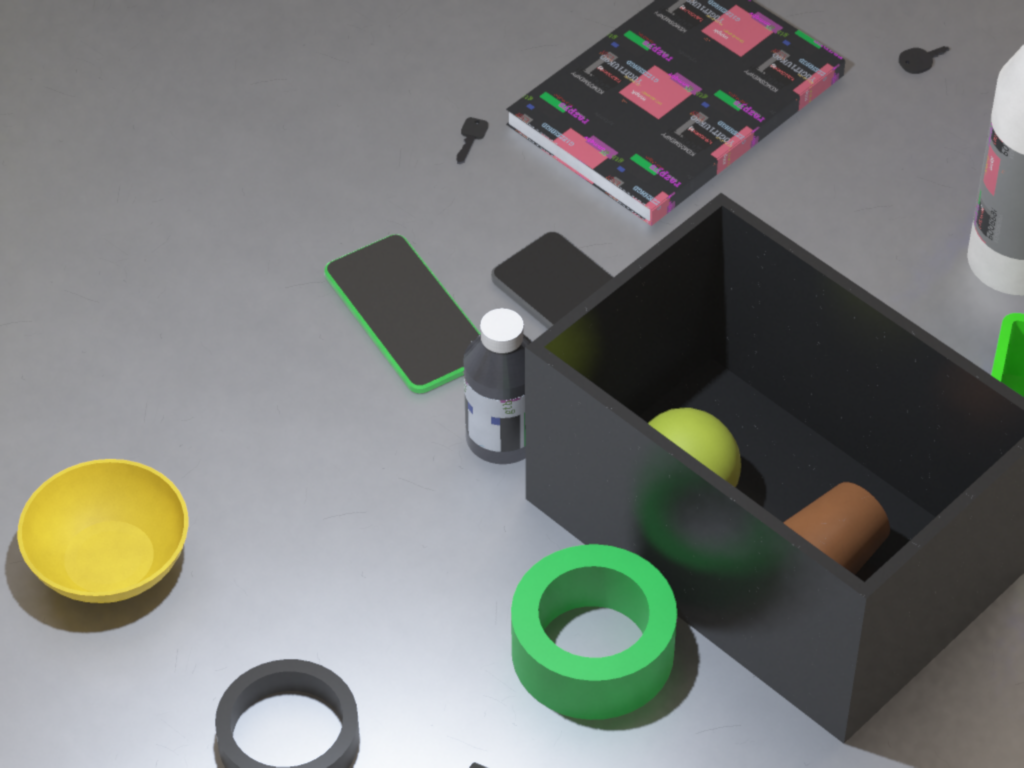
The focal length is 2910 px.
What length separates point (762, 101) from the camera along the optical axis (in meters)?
2.33

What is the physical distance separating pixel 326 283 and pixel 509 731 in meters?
0.43

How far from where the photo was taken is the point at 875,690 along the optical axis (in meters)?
1.96

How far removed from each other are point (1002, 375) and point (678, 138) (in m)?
0.33

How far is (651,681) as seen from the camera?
6.480ft

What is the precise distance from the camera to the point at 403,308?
2.21 m

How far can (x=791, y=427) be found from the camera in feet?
7.02

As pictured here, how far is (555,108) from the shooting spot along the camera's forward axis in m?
2.33

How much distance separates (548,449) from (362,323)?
0.778 feet

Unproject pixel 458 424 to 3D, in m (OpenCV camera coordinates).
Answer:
(-0.040, 0.030, 2.148)

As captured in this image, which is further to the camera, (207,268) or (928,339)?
(207,268)

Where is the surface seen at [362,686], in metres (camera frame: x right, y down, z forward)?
(-0.103, 0.208, 2.001)

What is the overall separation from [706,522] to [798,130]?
514 millimetres

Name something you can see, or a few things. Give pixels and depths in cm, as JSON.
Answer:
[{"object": "key", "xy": [471, 135], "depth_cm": 233.3}]

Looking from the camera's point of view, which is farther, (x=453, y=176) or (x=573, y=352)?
(x=453, y=176)

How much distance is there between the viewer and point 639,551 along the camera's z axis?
202.3cm

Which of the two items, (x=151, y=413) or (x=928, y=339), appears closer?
(x=928, y=339)

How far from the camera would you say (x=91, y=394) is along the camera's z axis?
216.7cm
